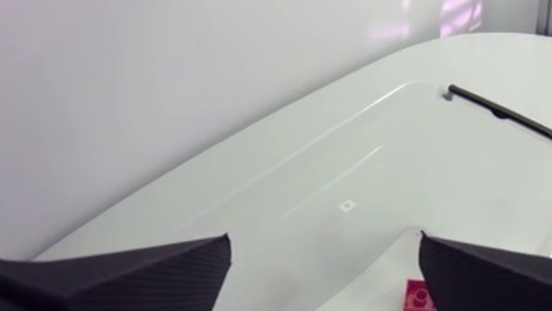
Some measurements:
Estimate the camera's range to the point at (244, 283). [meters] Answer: around 0.260 m
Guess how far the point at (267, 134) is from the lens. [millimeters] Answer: around 583 mm
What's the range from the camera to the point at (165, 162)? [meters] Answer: around 0.583 m
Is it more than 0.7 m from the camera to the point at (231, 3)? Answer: nope
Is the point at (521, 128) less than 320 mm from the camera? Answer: yep
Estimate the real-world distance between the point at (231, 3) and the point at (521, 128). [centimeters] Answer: around 45.5 cm
